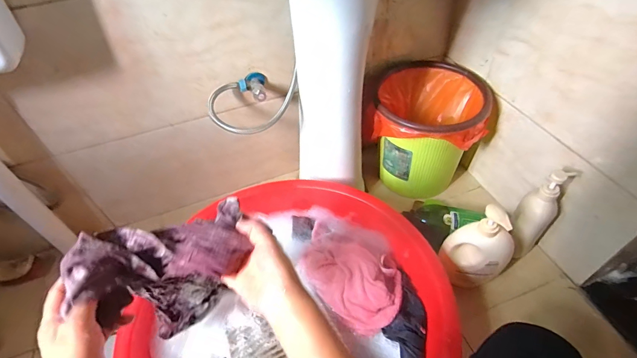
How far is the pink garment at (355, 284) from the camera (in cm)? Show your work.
Edge pixels: (313, 227), (396, 316)
Physical size ≈ 25.0 cm
Size in the image = √((396 - 313)² + (316 - 227)²) = 122 px
Focal length ≈ 350 px
Distance from the camera = focal length × physical size / size in the image = 350 × 25.0 / 122 = 71.7 cm
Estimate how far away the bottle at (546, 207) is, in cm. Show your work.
Edge pixels: (579, 172), (513, 258)
Physical size ≈ 23.9 cm
Size in the image = √((579 - 513)² + (258 - 172)²) = 108 px
Distance from the camera = focal length × physical size / size in the image = 350 × 23.9 / 108 = 77.5 cm
